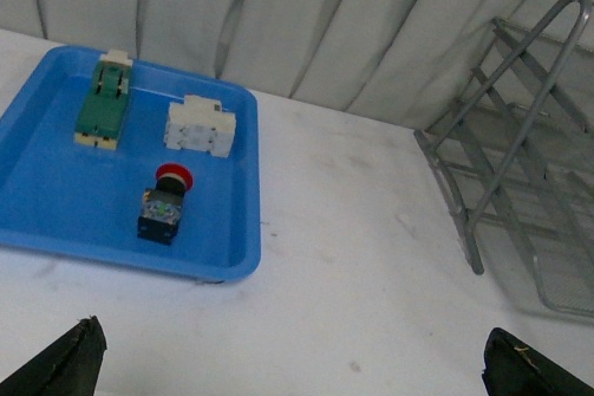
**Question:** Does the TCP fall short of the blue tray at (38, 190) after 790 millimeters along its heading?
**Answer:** no

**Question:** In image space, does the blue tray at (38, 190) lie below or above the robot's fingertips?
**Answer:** above

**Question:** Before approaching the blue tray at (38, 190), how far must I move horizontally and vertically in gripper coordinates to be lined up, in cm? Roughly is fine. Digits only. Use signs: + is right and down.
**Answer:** [-20, 12]

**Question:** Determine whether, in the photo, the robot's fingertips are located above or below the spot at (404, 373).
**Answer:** above

